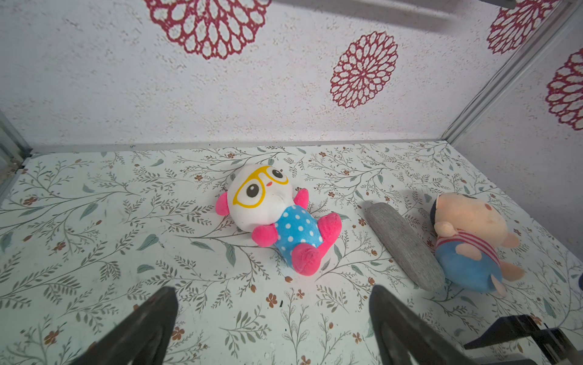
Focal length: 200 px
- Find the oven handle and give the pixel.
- Oven handle not visible
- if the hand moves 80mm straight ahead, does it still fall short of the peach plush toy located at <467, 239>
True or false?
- True
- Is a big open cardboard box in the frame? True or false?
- False
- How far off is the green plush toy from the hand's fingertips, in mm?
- Not visible
